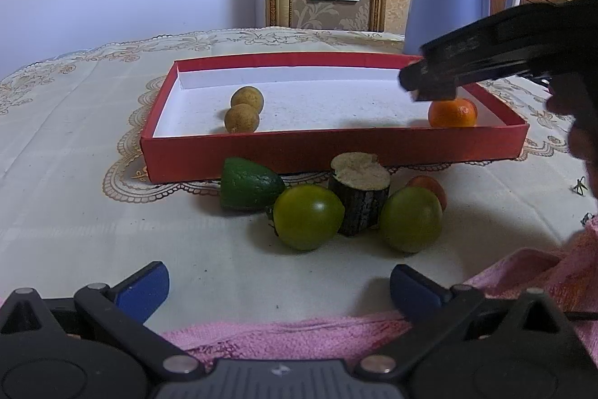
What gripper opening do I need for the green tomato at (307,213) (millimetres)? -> 34
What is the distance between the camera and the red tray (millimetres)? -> 196
